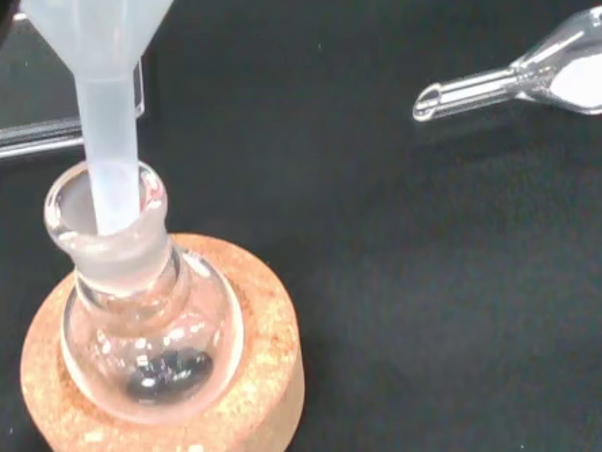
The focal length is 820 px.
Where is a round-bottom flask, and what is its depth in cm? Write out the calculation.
Pixel: (152, 333)
Edge pixels: (67, 300), (224, 280)
Size in the image = sqrt((224 - 67)^2 + (300 - 280)^2) = 158 px
Actual size ≈ 4.2 cm
Depth = focal length * actual size / size in the image = 820 * 4.2 / 158 = 21.8 cm
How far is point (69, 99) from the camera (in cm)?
34.5
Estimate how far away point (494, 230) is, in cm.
27.6
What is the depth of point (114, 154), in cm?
16.7
